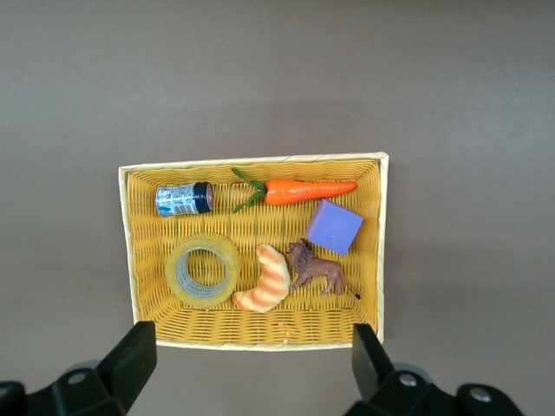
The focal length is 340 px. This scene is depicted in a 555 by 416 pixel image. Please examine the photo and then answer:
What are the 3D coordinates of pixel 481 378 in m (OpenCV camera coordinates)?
(0.342, 0.287, 0.563)

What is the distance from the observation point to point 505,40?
1.660ft

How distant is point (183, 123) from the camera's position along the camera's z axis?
21.38 inches

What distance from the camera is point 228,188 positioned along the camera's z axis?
54.6 cm

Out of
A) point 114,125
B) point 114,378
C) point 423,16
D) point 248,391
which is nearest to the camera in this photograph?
point 114,378

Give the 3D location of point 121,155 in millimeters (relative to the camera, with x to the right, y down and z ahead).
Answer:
(-262, -89, 554)

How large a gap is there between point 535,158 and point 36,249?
84.0 cm

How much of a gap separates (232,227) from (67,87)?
1.166 ft

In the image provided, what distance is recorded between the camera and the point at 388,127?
1.732 ft

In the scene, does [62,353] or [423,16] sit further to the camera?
[62,353]

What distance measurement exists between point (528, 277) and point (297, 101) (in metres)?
0.471

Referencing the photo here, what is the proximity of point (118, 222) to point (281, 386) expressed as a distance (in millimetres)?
400

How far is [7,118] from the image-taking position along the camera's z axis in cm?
55.6

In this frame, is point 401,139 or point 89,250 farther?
point 89,250

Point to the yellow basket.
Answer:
(127, 252)

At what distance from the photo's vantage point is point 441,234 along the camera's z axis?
542 millimetres

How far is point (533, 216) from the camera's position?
531 millimetres

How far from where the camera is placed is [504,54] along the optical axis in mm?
508

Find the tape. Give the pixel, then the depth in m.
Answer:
(203, 271), 0.570 m
